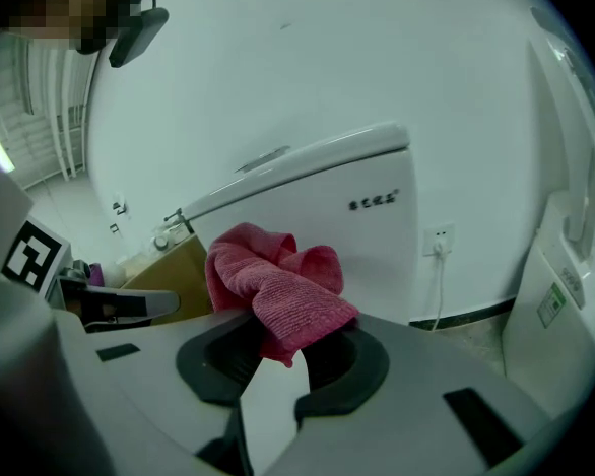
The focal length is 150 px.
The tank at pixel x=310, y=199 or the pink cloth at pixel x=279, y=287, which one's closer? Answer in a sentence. The pink cloth is nearer.
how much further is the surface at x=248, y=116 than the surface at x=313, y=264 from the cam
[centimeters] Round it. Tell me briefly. Looks like 19 cm.
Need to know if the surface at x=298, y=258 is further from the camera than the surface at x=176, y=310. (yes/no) No.
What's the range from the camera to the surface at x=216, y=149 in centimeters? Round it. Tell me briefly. Approximately 38 cm.
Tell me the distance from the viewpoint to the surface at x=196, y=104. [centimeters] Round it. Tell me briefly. Looks like 31 cm.
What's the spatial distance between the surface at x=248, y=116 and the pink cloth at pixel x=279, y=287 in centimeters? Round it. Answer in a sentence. They're about 42 cm apart.
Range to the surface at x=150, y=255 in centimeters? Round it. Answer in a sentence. I'd say 33 cm.
